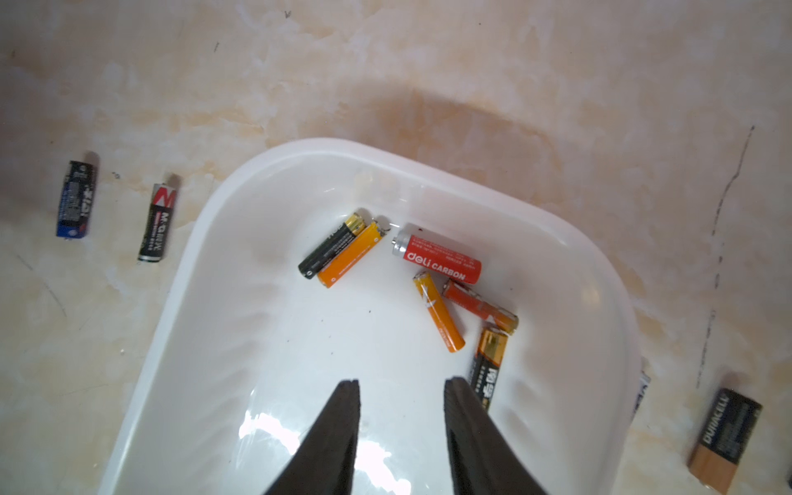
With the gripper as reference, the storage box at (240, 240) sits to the left.
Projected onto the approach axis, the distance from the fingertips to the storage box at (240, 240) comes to 4 cm.
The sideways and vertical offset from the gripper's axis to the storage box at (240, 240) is 7 cm left and 4 cm up.
